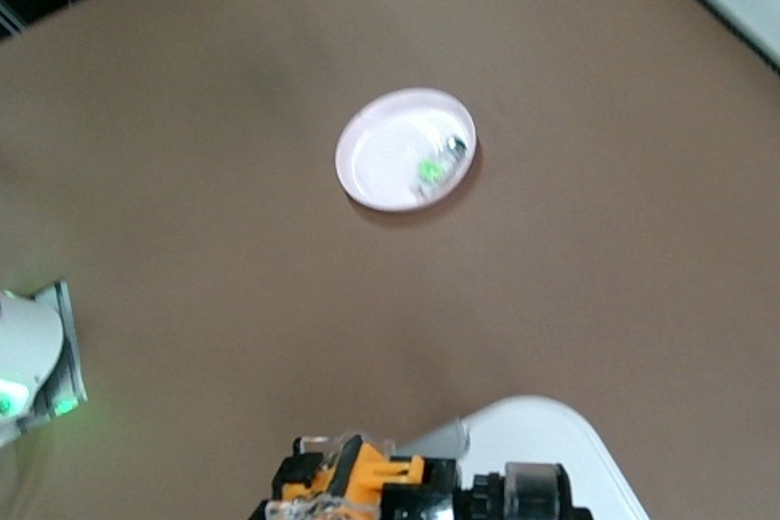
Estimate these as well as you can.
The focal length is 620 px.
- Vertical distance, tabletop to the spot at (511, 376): 0.00 metres
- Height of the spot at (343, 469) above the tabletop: 0.48 metres
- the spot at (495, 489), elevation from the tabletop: 0.47 metres
